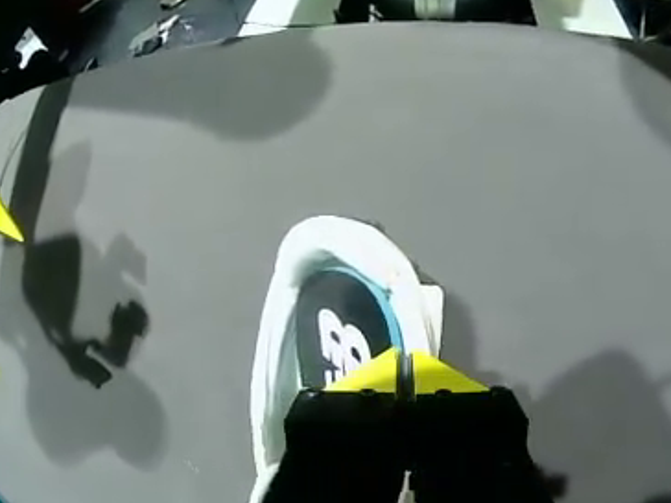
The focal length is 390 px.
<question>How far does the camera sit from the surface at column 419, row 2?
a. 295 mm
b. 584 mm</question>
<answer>b</answer>
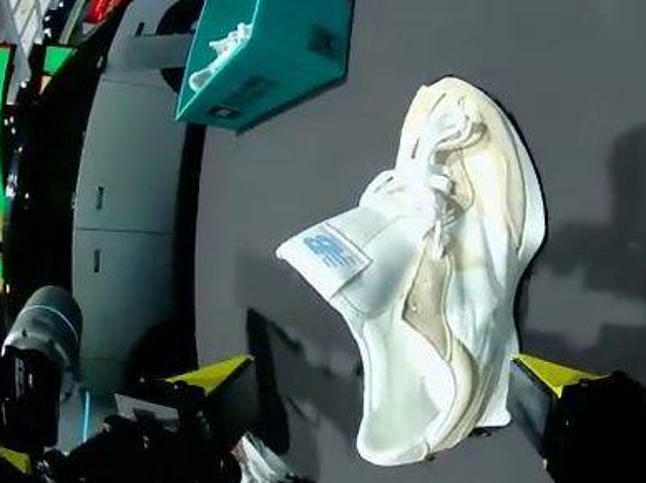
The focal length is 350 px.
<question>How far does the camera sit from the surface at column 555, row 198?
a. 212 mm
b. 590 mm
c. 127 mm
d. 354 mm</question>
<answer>a</answer>
